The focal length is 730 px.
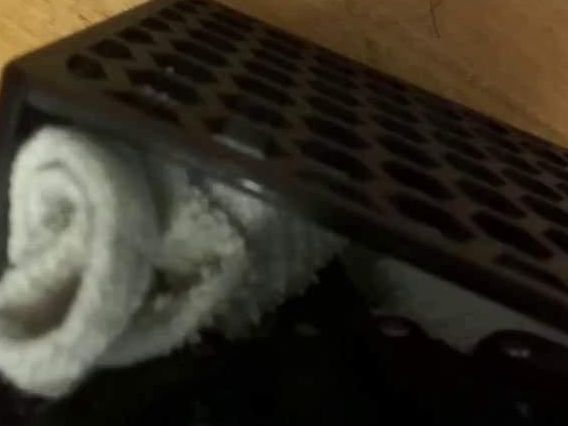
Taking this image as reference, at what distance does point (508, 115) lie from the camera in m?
0.235

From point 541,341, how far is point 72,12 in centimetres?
17.3

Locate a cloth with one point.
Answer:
[90, 264]

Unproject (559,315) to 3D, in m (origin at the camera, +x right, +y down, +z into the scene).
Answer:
(0.039, 0.015, 0.113)

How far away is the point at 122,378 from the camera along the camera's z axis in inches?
4.32

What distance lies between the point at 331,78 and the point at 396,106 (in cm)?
1.8

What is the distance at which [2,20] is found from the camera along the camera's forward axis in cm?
23.2

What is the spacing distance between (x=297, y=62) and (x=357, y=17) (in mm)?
45

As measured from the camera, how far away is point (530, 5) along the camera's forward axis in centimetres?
22.2

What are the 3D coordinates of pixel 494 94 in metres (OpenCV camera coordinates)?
(0.062, -0.036, 0.233)

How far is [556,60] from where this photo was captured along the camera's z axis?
22.8 centimetres

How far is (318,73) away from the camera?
19.6 cm

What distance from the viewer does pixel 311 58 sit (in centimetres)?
20.5

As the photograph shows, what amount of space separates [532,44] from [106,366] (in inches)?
6.60

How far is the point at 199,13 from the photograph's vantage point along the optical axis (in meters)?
0.198
